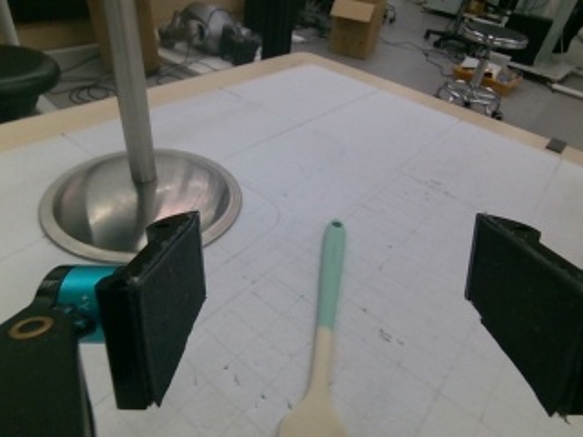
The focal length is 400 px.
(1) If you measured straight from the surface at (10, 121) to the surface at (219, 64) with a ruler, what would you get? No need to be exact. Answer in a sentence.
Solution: The distance of the surface at (10, 121) from the surface at (219, 64) is about 61 in.
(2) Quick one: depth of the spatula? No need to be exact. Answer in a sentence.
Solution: From the viewpoint of this photo, the spatula is 11 in away.
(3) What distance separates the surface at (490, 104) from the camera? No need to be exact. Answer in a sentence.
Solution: From the lens, the surface at (490, 104) is about 87 in away.
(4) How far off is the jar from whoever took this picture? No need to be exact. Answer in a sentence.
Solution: I can't tell, because I don't see any jar.
